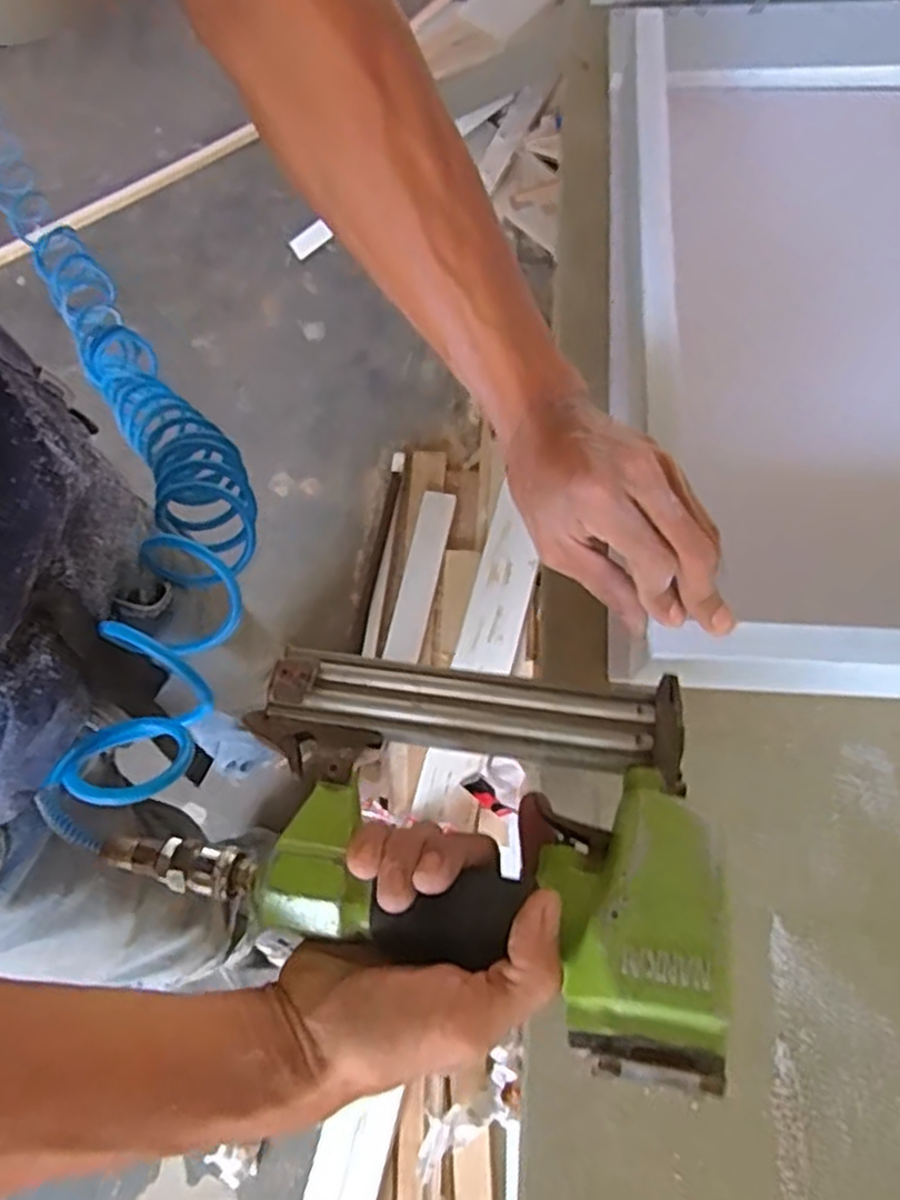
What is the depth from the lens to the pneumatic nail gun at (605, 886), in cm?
34.8
